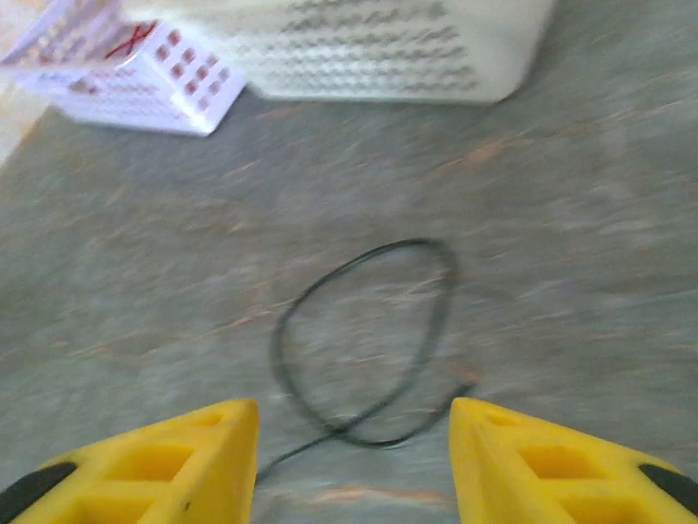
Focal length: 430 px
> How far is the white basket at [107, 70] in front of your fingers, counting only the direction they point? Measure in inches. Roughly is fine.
10in
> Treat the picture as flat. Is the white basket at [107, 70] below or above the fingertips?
Above
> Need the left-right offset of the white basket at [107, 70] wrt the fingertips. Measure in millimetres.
Left by 168mm
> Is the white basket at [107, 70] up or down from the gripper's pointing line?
Up
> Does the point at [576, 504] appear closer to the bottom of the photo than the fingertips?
Yes
